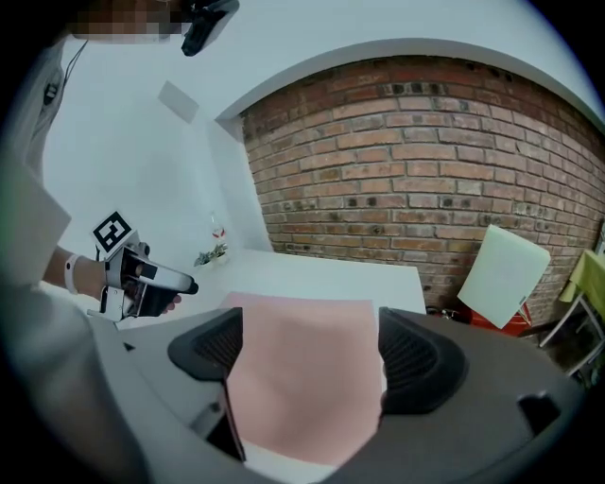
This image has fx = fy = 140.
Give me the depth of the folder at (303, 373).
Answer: Roughly 16.3 cm.
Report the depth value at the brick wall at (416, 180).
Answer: 41.5 cm from the camera.
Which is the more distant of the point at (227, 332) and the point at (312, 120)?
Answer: The point at (312, 120) is further away.
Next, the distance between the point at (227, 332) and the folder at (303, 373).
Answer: Around 17.8 cm.
